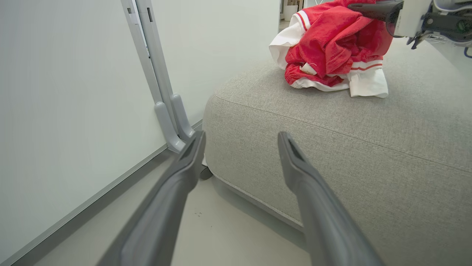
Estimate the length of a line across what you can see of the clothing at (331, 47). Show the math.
Real size: about 19.4 cm
Opposite edges: (269, 45), (388, 49)
Size in pixels = sqrt((388 - 269)^2 + (49 - 45)^2) = 119 px
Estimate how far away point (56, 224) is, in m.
0.420
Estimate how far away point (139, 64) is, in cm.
50.5
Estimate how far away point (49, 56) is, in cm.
34.3
